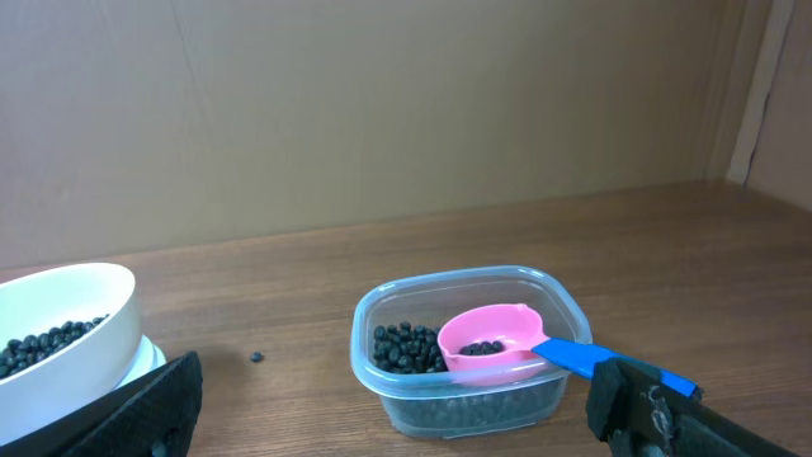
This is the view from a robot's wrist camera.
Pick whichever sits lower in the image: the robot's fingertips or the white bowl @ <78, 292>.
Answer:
The robot's fingertips.
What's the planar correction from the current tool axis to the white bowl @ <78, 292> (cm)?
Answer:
29.6 cm left, 13.6 cm down.
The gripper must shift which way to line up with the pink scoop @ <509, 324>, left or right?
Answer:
Right.
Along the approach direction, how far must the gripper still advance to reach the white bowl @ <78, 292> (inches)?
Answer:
9.4 in.
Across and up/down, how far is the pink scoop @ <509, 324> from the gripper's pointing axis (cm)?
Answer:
8.2 cm right, 12.8 cm down.
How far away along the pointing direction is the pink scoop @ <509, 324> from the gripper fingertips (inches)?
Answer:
7.3 in.
